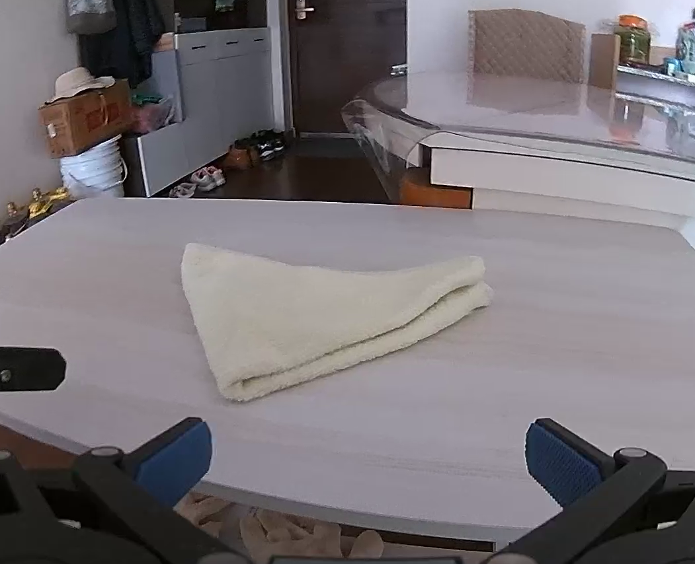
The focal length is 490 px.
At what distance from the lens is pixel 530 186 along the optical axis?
19.55 inches

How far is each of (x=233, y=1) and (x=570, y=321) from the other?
3524 millimetres

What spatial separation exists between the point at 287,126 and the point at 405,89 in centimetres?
303.2

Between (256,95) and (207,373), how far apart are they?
3.302 metres

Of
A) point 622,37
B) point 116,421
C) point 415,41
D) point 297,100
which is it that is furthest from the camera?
point 297,100

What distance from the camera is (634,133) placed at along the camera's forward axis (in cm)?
52.0

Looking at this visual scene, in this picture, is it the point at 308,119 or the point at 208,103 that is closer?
the point at 208,103

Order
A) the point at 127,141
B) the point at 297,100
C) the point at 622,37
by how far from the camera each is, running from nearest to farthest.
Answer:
the point at 622,37 → the point at 127,141 → the point at 297,100

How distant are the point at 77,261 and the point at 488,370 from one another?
406 mm

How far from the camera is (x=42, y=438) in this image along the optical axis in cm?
24.3

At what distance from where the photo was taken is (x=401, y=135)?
544 mm

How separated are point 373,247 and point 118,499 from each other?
0.394 metres

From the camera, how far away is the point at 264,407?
0.265 metres

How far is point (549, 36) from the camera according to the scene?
1499 mm

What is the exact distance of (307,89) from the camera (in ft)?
11.679

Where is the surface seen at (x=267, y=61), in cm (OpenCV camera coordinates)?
(-59.2, -161.6, 332.3)

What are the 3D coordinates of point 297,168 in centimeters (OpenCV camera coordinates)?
(-31.7, -71.6, 302.9)

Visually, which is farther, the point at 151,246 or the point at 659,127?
the point at 659,127

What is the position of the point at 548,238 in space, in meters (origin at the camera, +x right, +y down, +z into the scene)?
(0.197, -0.044, 0.455)

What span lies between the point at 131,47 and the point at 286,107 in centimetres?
156.4

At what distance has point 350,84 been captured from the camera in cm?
345.5

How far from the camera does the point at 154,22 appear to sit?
217.1cm

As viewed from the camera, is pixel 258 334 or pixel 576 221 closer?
pixel 258 334
